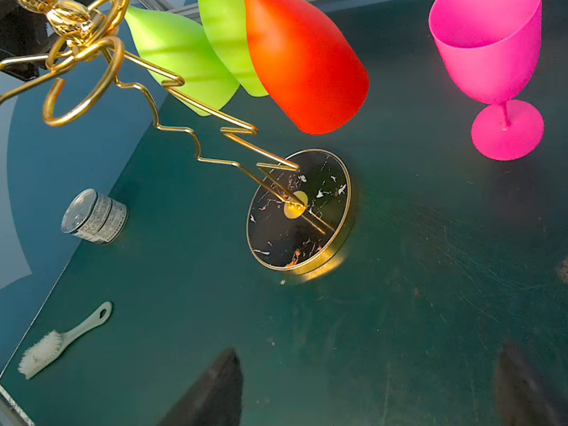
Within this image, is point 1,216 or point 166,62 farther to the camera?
point 1,216

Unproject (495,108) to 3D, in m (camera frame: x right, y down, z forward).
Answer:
(0.241, -0.111, 0.362)

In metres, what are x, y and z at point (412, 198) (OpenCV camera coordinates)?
(0.147, -0.016, 0.391)

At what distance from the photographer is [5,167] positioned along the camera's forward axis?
74.7cm

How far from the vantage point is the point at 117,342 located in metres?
0.602

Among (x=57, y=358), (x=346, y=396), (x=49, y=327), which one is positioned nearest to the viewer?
(x=346, y=396)

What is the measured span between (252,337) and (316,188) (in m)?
0.179

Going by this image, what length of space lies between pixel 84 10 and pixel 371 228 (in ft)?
1.031

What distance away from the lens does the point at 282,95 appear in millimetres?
296

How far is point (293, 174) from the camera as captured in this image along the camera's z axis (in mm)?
492

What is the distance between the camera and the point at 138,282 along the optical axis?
0.631m

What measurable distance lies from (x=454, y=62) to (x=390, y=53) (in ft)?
0.894

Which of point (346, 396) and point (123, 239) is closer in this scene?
point (346, 396)

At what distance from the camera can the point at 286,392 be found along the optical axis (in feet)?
1.328

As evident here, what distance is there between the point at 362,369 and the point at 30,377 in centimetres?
56.0

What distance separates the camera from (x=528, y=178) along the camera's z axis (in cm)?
31.9

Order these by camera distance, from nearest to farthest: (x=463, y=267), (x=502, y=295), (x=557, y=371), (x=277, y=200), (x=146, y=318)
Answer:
(x=557, y=371) < (x=502, y=295) < (x=463, y=267) < (x=277, y=200) < (x=146, y=318)

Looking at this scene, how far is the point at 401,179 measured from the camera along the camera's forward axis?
408mm

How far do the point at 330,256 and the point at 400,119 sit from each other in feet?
0.611

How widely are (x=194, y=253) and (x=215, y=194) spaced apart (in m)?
0.090

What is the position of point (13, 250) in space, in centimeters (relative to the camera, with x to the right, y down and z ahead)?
(-47.4, 5.3, 78.5)

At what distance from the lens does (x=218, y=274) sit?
0.531 meters

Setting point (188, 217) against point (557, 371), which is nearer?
point (557, 371)
